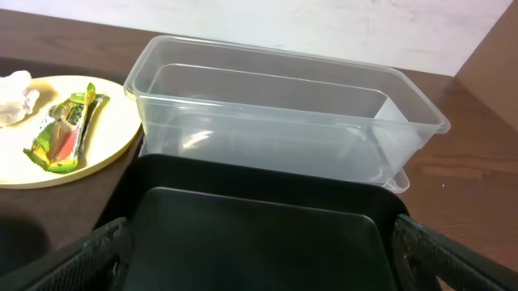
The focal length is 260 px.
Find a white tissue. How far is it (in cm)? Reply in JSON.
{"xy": [17, 99], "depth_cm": 30.5}
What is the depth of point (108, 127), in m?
0.321
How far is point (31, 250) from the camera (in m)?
0.211
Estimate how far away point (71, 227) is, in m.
0.229
